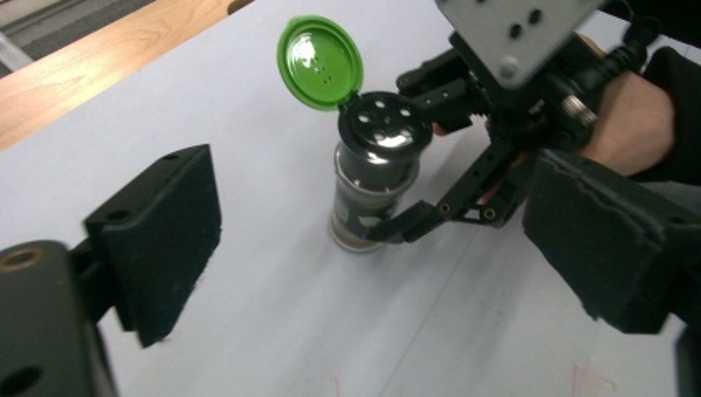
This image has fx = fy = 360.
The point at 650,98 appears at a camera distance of 18.6 cm.
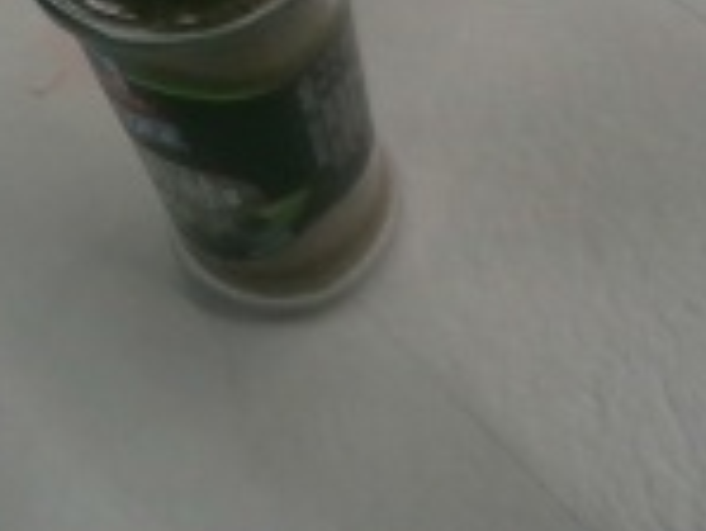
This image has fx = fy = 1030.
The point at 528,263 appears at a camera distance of 18.4 cm.
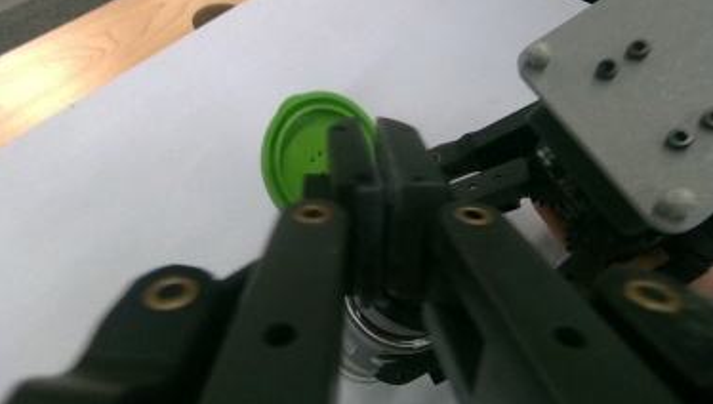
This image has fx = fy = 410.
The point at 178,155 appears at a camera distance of 24.3 cm.
